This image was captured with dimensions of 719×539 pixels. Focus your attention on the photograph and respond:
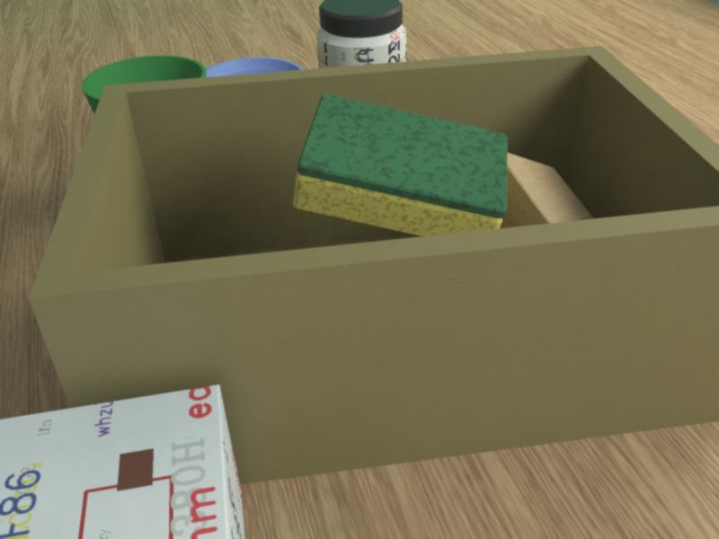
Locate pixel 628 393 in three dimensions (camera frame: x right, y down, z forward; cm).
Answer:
(12.6, 5.8, 34.2)

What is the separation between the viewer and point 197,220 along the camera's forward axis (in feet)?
1.54

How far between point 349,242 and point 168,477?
261 millimetres

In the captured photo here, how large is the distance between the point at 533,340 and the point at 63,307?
0.19m

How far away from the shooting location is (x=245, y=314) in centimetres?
28.3

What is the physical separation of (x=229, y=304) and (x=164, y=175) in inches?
7.74

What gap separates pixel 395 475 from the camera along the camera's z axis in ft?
1.12

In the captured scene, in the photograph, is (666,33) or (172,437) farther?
(666,33)

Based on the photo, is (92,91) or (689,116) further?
(689,116)

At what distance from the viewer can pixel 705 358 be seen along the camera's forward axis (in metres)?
0.34

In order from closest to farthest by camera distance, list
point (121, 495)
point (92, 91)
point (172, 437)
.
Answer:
point (121, 495) → point (172, 437) → point (92, 91)

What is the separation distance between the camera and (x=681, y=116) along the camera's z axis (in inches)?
14.54

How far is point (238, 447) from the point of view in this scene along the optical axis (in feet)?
1.07

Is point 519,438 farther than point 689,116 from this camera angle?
No

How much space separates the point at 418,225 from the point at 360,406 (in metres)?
0.09

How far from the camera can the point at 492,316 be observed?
0.30 metres

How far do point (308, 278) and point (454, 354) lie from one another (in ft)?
0.25

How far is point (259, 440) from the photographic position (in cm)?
32.6

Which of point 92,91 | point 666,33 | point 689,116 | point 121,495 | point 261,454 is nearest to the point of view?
point 121,495

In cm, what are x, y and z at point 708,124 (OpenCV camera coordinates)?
(30.0, -12.5, 62.9)

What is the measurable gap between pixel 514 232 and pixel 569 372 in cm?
7.9

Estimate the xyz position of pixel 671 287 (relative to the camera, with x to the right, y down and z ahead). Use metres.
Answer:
(0.130, 0.007, 0.306)

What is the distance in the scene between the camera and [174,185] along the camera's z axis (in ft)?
1.49
